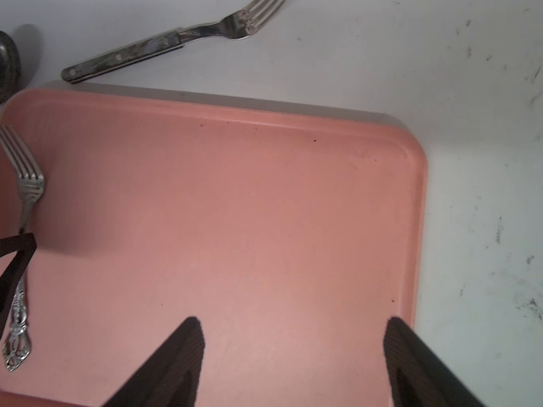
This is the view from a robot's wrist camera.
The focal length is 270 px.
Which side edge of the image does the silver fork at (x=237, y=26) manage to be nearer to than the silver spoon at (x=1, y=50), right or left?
right
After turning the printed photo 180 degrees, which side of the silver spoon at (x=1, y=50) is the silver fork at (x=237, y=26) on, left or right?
left
